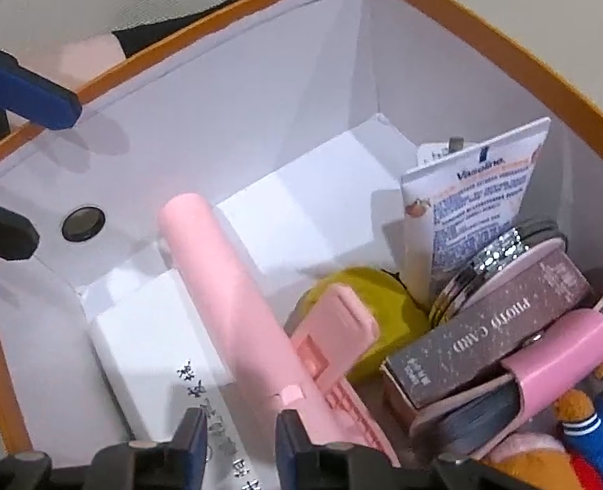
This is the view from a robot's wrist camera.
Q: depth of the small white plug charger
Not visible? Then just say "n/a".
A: n/a
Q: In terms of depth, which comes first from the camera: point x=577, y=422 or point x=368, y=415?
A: point x=577, y=422
